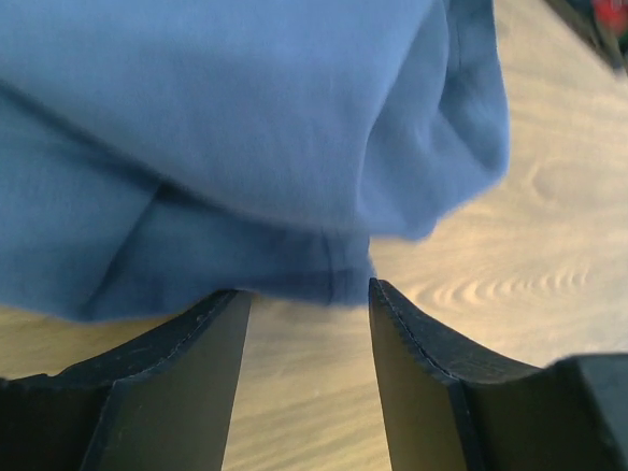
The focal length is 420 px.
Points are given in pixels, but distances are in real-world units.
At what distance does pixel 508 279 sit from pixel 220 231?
199 mm

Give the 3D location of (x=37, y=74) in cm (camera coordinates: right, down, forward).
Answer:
(-6.1, -3.6, 9.4)

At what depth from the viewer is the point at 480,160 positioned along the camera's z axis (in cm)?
18.4

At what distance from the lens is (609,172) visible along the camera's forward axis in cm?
30.7

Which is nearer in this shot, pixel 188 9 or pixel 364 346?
pixel 188 9

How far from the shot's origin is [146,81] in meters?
0.103

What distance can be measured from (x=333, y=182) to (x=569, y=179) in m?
0.217

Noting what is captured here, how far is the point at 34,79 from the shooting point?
9.4 cm

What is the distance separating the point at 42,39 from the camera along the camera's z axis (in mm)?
93

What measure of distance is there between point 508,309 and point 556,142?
0.356 feet

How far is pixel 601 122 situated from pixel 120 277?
1.019 feet

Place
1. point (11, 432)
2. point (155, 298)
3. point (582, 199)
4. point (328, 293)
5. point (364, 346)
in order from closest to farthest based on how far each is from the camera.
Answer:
1. point (11, 432)
2. point (155, 298)
3. point (328, 293)
4. point (364, 346)
5. point (582, 199)

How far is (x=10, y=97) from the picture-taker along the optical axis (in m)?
0.098

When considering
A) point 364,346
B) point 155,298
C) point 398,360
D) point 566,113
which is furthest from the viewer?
point 566,113

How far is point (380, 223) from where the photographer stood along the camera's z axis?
16.6 centimetres

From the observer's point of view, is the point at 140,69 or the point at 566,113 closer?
the point at 140,69

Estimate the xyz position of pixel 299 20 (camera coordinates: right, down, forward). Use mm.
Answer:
(-4, -63, 124)

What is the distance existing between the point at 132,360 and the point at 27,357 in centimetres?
6.2

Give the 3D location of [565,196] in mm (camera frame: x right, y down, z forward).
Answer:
(168, -26, 276)

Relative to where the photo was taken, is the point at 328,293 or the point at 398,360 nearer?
the point at 398,360

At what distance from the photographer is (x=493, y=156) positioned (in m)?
0.186

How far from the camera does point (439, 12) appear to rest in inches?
6.40

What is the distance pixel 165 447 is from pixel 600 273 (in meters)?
0.382
